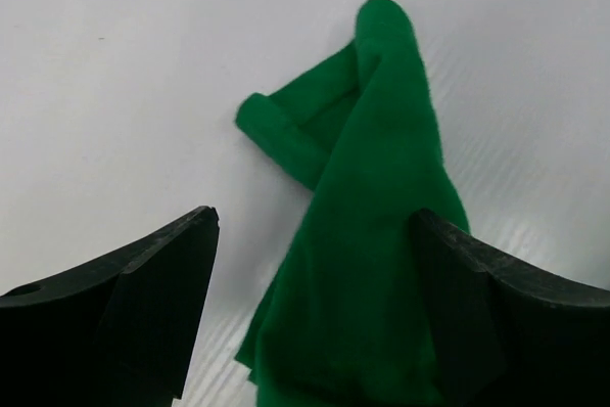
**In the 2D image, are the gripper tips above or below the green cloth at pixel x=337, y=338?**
Above.

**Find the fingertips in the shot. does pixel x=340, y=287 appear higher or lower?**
Lower.

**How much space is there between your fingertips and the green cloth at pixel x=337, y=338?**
About 4.6cm.

